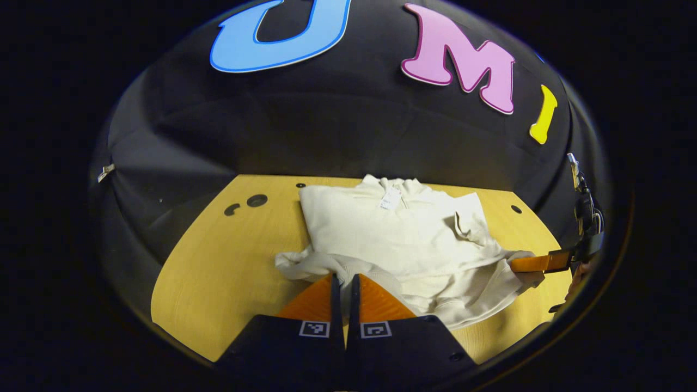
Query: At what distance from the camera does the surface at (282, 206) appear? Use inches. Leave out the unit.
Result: 14.6
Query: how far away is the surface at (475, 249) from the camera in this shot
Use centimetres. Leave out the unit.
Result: 25.1
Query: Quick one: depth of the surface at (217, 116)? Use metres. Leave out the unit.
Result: 0.276
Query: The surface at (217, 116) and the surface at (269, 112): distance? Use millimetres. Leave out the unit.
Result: 138
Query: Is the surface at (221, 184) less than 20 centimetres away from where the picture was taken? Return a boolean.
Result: false
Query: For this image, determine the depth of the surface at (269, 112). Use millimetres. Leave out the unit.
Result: 303
